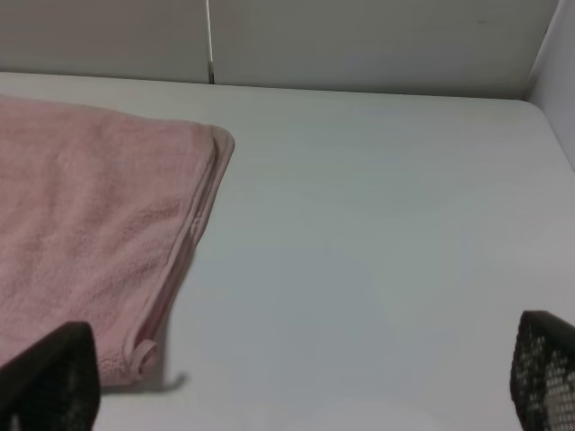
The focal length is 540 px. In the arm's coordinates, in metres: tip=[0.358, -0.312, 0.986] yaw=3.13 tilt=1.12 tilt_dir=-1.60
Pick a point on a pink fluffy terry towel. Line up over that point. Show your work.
Pink fluffy terry towel: pixel (81, 224)
Going straight down, the gripper lands: below the picture
Error right in the picture ≈ -0.170 m
Error up in the picture ≈ 0.250 m
Picture right, in the arm's axes = (cos(yaw), sin(yaw)) = (cos(3.13), sin(3.13)) = (-1.000, 0.012)
Picture up, in the arm's axes = (-sin(yaw), cos(yaw)) = (-0.012, -1.000)
Move = error right · picture right + error up · picture up = -0.170 · (-1.000, 0.012) + 0.250 · (-0.012, -1.000) = (0.167, -0.252) m
Goal = tip + move = (0.358, -0.312) + (0.167, -0.252) = (0.525, -0.564) m
Distance to move = √(0.167² + (-0.252)²) = 0.302 m
Already lined up (within 0.02 m)? 0.302 ≥ 0.02, so no
